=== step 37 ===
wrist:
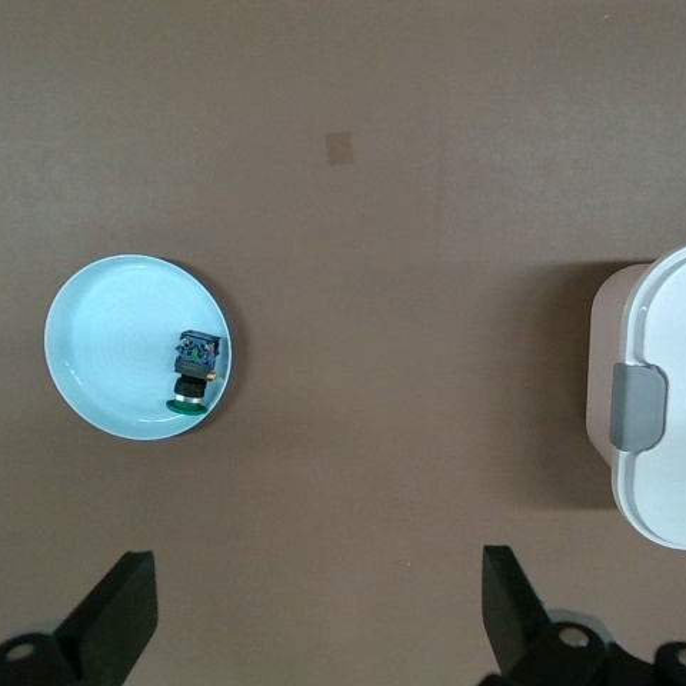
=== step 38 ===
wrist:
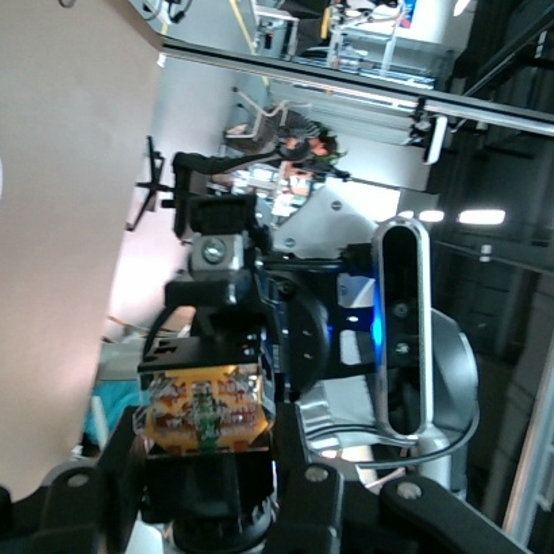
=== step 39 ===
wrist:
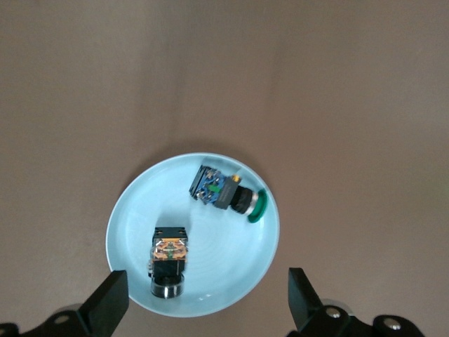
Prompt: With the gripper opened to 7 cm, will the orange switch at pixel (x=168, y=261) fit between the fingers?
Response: Yes

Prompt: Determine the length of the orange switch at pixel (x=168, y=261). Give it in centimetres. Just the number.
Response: 7

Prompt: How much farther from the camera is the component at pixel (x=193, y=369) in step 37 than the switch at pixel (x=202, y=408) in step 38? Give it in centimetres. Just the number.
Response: 39

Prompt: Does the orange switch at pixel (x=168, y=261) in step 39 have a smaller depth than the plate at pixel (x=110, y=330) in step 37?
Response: Yes

